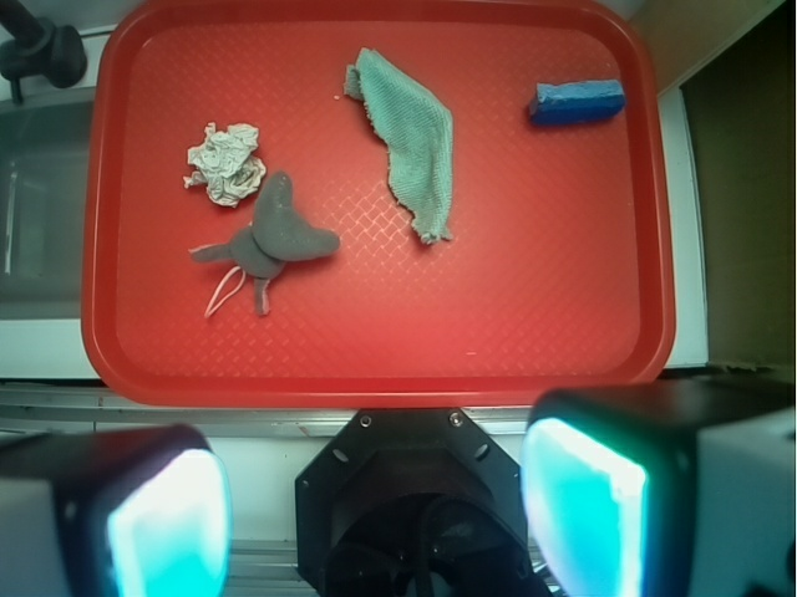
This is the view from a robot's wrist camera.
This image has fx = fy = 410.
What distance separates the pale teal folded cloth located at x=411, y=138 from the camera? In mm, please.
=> Around 272 mm.
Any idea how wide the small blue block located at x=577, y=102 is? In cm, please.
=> Around 2.9 cm.
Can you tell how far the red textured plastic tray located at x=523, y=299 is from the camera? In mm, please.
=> Around 286 mm.
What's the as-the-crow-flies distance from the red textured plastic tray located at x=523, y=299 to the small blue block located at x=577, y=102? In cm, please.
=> Around 14.0 cm.
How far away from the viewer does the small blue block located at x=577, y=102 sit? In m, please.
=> Around 0.272 m.
